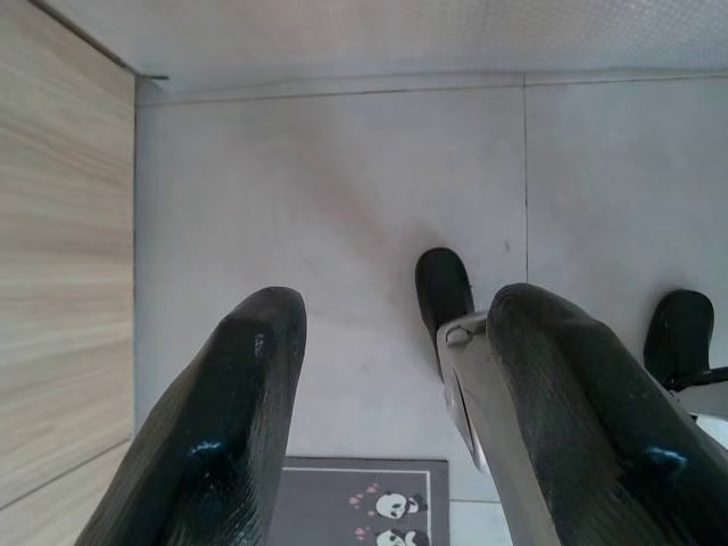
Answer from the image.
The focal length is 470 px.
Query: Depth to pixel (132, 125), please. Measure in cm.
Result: 64.5 centimeters
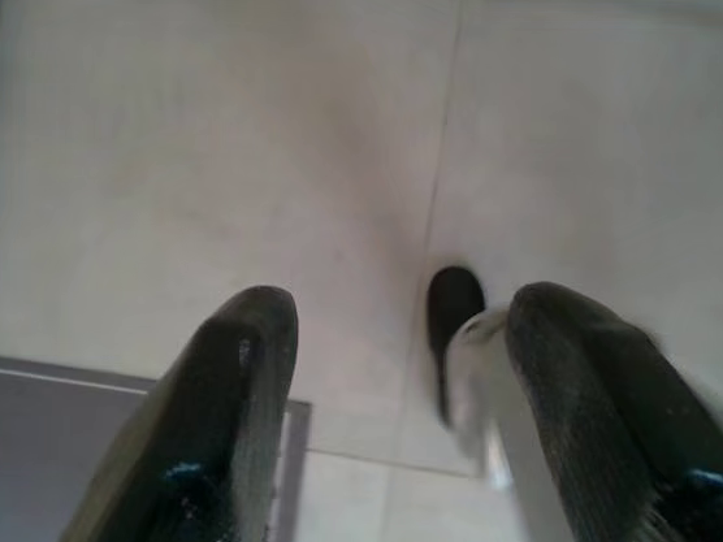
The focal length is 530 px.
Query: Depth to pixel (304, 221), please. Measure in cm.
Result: 63.8 centimeters
